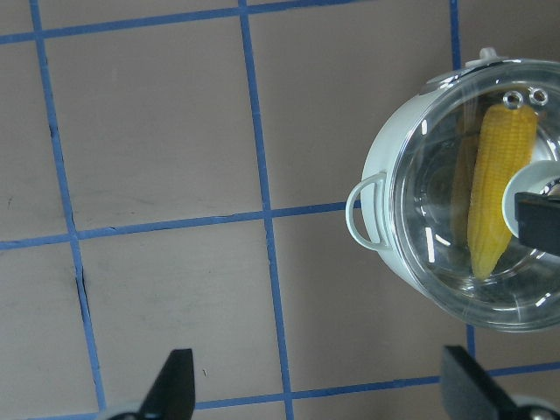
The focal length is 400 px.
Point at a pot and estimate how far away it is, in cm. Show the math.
Pixel: (405, 212)
Edges: (452, 72), (452, 314)
Size in the image = 314 − 72 = 242 px
Physical size ≈ 22.2 cm
Distance = focal length × physical size ÷ size in the image = 400 × 22.2 ÷ 242 = 36.7 cm
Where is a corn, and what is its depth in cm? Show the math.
Pixel: (508, 130)
Edges: (484, 278), (512, 109)
Size in the image = √((512 − 484)² + (278 − 109)²) = 171 px
Physical size ≈ 17.4 cm
Distance = focal length × physical size ÷ size in the image = 400 × 17.4 ÷ 171 = 40.7 cm
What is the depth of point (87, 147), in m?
0.483
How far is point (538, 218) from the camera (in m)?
0.254
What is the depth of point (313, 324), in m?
0.511
